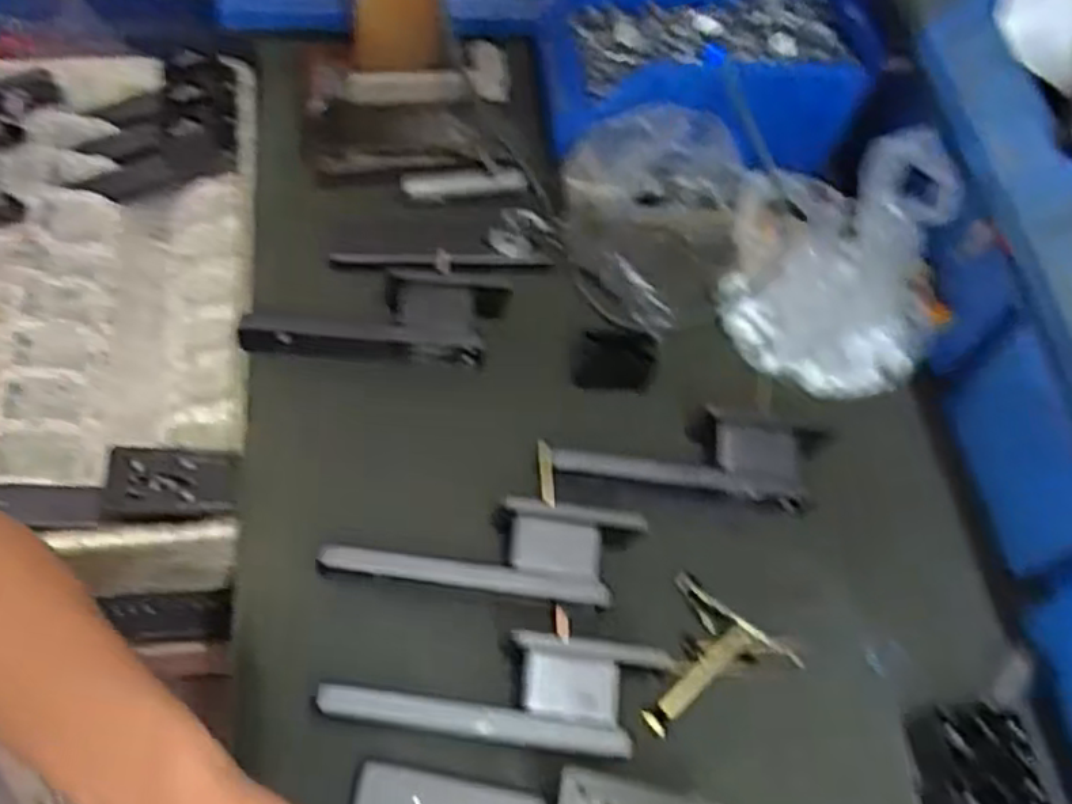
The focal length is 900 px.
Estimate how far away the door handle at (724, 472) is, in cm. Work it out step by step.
Edges: (540, 443), (804, 480)
Real size ≈ 17.3 cm
Apparent size = sqrt((804 - 540)^2 + (480 - 443)^2) = 267 px
Depth = focal length * real size / apparent size = 900 * 17.3 / 267 = 58.3 cm
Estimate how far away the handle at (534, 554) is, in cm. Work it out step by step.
Edges: (316, 554), (609, 591)
Real size ≈ 17.6 cm
Apparent size = sqrt((609 - 316)^2 + (591 - 554)^2) = 295 px
Depth = focal length * real size / apparent size = 900 * 17.6 / 295 = 53.7 cm
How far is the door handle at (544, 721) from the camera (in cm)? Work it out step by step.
Edges: (314, 697), (632, 739)
Real size ≈ 17.5 cm
Apparent size = sqrt((632 - 314)^2 + (739 - 697)^2) = 321 px
Depth = focal length * real size / apparent size = 900 * 17.5 / 321 = 49.1 cm
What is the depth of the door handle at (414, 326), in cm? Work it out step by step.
Edges: (237, 336), (548, 267)
Real size ≈ 22.4 cm
Apparent size = sqrt((548 - 237)^2 + (336 - 267)^2) = 319 px
Depth = focal length * real size / apparent size = 900 * 22.4 / 319 = 63.2 cm
